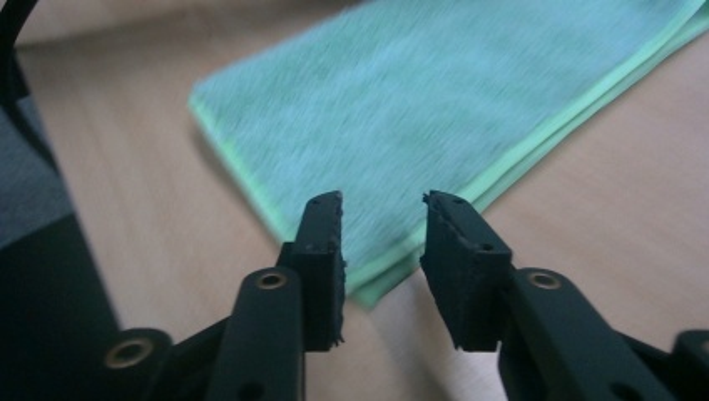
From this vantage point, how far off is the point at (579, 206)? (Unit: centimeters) 12.9
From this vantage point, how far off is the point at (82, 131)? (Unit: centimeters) 17.7
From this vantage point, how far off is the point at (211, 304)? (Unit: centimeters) 12.0
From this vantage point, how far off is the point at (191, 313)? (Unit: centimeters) 11.9
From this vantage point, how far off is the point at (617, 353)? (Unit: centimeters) 5.1
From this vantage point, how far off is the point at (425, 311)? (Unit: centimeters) 11.1
